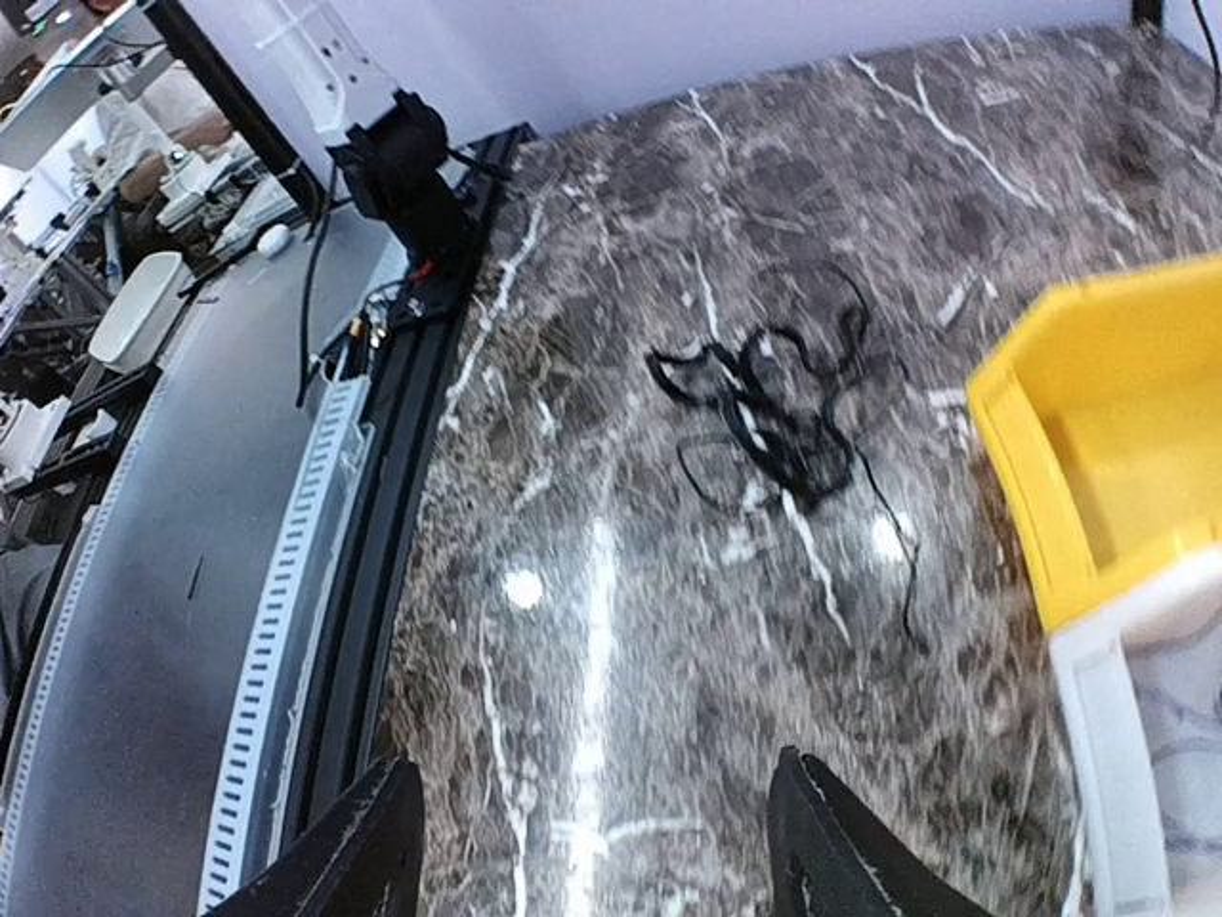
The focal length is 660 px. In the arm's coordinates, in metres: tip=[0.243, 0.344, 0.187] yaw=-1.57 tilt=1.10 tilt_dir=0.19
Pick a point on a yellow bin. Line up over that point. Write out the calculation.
Yellow bin: pixel (1096, 402)
Where the gripper would land: (751, 830)
Error right in the image ≈ 0.200 m
Error up in the image ≈ 0.158 m
Image right, in the arm's axes = (cos(yaw), sin(yaw)) = (cos(-1.57), sin(-1.57)) = (0.001, -1.000)
Image up, in the arm's axes = (-sin(yaw), cos(yaw)) = (1.000, 0.001)
Move = error right * image right + error up * image up = 0.200 * (0.001, -1.000) + 0.158 * (1.000, 0.001) = (0.158, -0.200) m
Target = tip + move = (0.243, 0.344) + (0.158, -0.200) = (0.401, 0.144) m
Distance to move = sqrt(0.158^2 + (-0.200)^2) = 0.255 m
Lined up to begin with (within 0.02 m)? 0.255 >= 0.02, so no
